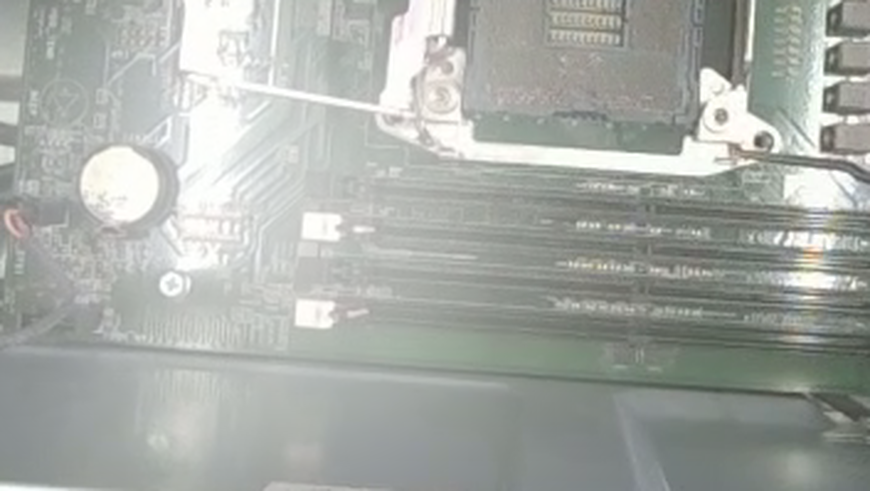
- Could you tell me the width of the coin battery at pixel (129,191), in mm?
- Width-wise, the coin battery at pixel (129,191) comes in at 24 millimeters.
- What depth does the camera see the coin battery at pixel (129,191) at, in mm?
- The camera sees the coin battery at pixel (129,191) at a depth of 244 millimeters.
